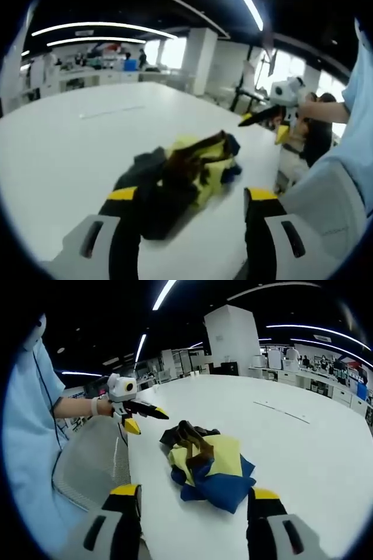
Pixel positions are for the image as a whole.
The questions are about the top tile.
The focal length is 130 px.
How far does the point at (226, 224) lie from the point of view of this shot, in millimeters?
177 millimeters
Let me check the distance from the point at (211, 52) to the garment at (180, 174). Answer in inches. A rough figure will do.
199 inches
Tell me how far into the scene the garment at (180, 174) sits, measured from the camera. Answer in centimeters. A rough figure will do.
18 centimeters
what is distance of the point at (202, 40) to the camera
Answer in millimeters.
3455 millimeters
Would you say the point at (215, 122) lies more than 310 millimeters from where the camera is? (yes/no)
Yes
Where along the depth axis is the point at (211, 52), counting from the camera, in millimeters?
3898 millimeters
